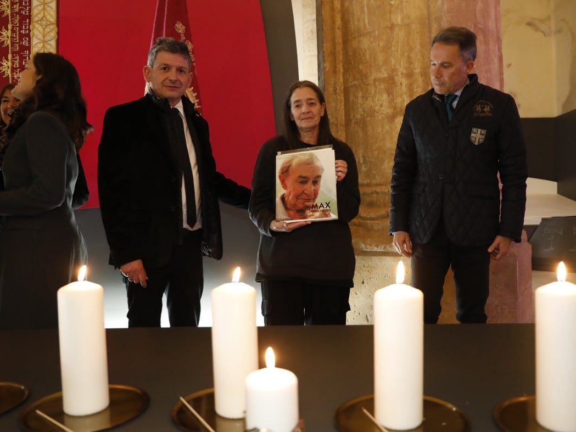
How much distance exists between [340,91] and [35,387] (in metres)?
2.93

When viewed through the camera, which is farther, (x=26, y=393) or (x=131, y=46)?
(x=131, y=46)

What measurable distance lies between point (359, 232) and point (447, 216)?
1.11 m

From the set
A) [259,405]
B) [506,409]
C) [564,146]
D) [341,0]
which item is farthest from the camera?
[564,146]

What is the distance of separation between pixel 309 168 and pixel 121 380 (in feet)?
4.39

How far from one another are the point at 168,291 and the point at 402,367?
1.81 m

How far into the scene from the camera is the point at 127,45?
374 cm

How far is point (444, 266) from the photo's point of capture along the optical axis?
261 cm

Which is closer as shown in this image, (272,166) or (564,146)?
(272,166)

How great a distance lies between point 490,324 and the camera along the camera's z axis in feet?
4.14

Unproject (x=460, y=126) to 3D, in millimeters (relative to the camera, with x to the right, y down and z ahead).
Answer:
(749, -389, 2502)

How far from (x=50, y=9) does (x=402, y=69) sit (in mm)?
2265

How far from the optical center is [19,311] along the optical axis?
2167 millimetres

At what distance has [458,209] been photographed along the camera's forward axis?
2.48 metres

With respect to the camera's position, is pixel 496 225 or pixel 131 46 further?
pixel 131 46

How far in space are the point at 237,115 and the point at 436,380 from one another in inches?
123

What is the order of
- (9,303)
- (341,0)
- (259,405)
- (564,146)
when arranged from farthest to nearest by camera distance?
(564,146) > (341,0) > (9,303) > (259,405)

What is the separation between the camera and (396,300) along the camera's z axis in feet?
2.51

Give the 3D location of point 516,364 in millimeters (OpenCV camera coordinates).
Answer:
(403, 262, 1014)

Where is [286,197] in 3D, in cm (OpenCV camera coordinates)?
(0, -7, 223)

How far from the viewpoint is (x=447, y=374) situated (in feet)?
3.22

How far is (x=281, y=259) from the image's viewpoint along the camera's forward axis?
94.7 inches

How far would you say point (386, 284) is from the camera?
344 cm
